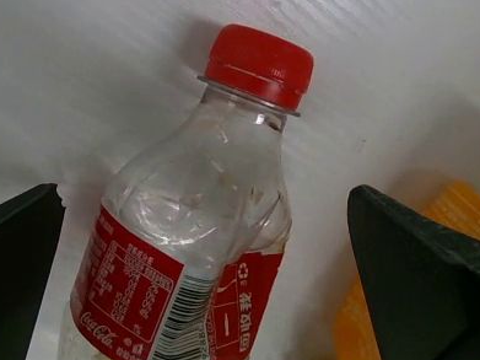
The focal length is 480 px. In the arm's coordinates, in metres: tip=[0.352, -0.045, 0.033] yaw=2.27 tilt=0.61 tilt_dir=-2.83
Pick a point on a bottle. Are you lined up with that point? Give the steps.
Bottle: pixel (182, 261)
Spot straight below the gripper: (203, 194)
Error right in the picture ≈ -0.013 m
Error up in the picture ≈ -0.003 m
Picture right, in the arm's axes = (cos(yaw), sin(yaw)) = (cos(2.27), sin(2.27)) = (-0.644, 0.765)
Picture up, in the arm's axes = (-sin(yaw), cos(yaw)) = (-0.765, -0.644)
Move = error right × picture right + error up × picture up = -0.013 × (-0.644, 0.765) + (-0.003) × (-0.765, -0.644) = (0.011, -0.008) m
New position = tip + move = (0.352, -0.045) + (0.011, -0.008) = (0.363, -0.053) m
Length of the move = √(0.011² + (-0.008)²) = 0.014 m
Lined up (within 0.02 m)? 0.014 < 0.02, so yes
